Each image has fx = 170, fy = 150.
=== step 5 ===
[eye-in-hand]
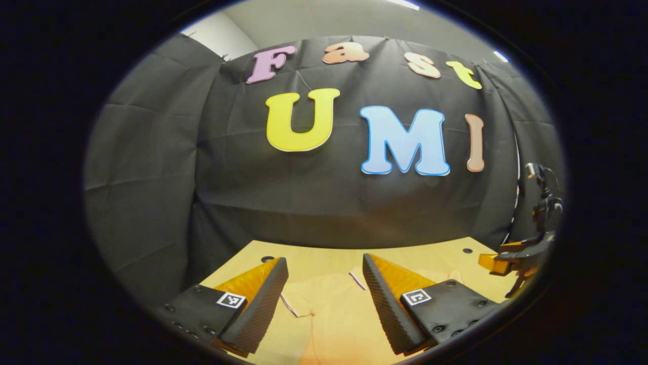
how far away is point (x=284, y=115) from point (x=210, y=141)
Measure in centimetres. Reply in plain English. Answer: They're about 47.7 cm apart.
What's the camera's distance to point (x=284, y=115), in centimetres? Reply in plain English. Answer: Roughly 67.8 cm from the viewpoint.
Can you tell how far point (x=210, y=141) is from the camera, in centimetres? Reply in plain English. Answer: Approximately 72.8 cm.
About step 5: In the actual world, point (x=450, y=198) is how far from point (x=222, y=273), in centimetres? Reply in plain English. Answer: I get 102.0 cm.
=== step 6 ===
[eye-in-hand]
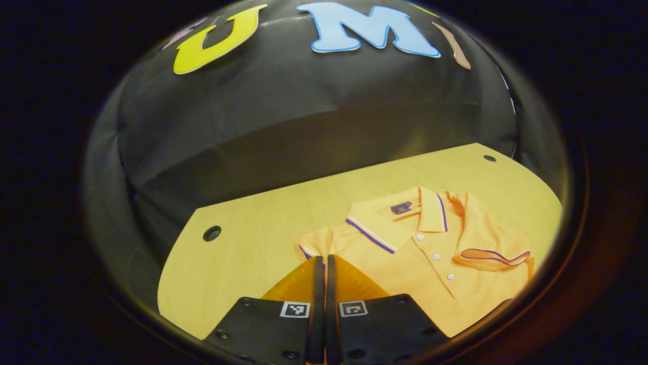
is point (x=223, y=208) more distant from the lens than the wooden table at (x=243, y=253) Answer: yes
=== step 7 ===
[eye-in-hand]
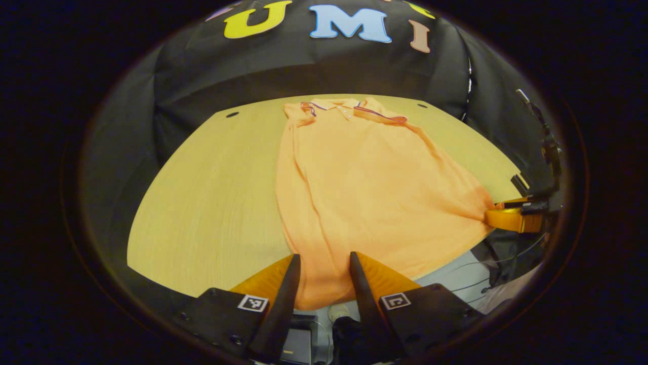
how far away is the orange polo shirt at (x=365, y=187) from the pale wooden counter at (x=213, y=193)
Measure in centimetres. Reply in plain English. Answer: The distance is about 24.3 cm.
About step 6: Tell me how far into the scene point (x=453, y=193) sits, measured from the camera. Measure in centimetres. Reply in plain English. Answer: Approximately 23.5 cm.
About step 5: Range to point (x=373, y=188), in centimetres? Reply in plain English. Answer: About 64.8 cm.
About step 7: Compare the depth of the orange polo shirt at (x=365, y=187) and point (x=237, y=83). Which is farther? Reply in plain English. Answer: My answer is point (x=237, y=83).
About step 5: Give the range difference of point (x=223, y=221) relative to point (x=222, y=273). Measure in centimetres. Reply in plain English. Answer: 31.8 cm farther.
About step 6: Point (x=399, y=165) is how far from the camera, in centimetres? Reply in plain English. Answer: Depth: 39.9 cm.
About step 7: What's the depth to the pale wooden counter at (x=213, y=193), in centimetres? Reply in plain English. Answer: 22.3 cm, roughly.
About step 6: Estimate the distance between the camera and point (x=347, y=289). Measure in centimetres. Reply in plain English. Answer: 8.4 cm.
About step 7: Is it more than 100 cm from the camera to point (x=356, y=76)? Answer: no
